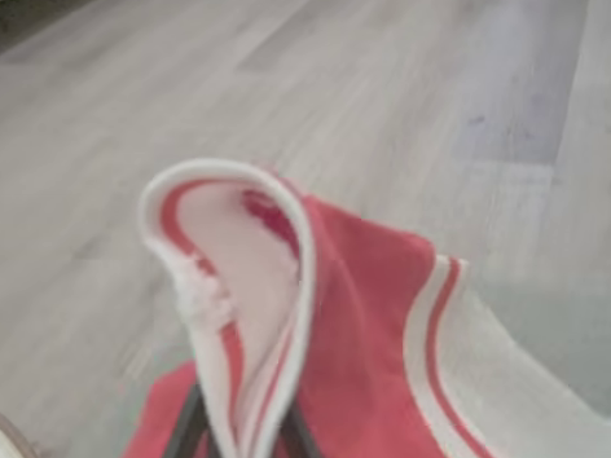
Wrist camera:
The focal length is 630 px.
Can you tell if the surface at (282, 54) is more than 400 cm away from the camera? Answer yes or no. no
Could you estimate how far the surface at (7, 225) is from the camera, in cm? 108.3 cm
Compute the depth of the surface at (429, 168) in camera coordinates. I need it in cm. 111.7 cm
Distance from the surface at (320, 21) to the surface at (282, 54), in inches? 8.9 in
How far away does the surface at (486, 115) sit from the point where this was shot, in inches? 49.4 in
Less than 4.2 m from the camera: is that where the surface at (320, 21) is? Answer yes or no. yes
